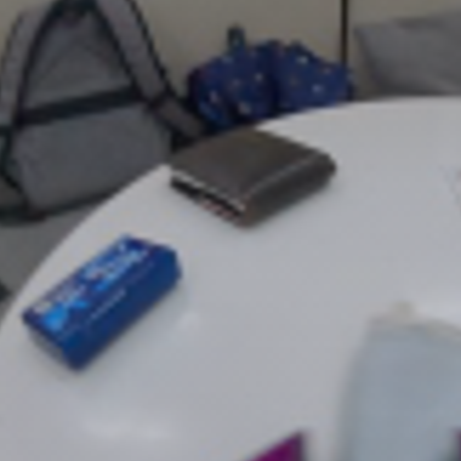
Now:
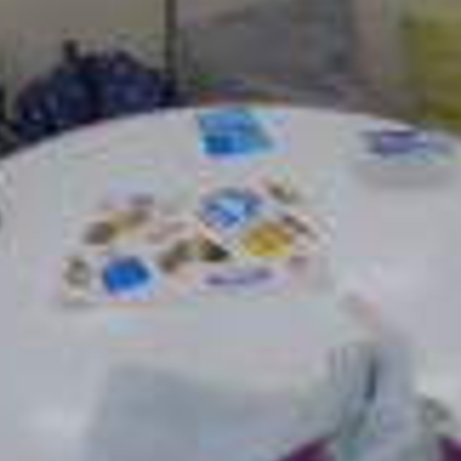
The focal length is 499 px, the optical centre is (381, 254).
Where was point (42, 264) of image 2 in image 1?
[438, 224]
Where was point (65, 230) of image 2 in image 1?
[436, 194]
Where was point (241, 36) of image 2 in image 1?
[430, 43]
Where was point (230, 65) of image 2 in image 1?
[421, 70]
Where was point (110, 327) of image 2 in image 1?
out of view
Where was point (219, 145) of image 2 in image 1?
out of view
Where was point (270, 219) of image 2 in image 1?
out of view
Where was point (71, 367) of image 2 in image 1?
out of view
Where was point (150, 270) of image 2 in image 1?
out of view
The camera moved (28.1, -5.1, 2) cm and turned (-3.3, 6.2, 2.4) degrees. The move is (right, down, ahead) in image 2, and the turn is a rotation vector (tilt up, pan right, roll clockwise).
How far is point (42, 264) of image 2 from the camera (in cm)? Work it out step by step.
Same point in image 1: (438, 224)
Lens distortion: too large to triangulate
Depth ≈ 34.3 cm
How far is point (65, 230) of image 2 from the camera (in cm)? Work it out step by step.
Same point in image 1: (436, 194)
Lens distortion: too large to triangulate
Depth ≈ 38.1 cm
